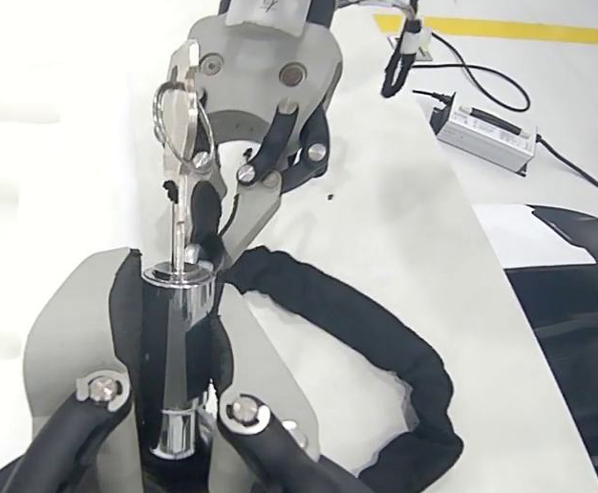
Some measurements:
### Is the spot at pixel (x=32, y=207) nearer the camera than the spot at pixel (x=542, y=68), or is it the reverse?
spot at pixel (x=32, y=207)

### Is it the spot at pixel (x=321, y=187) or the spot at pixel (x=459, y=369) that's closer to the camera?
spot at pixel (x=459, y=369)

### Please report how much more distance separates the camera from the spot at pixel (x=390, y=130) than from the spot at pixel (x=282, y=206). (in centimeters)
9.3

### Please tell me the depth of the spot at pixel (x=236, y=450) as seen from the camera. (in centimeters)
7.7

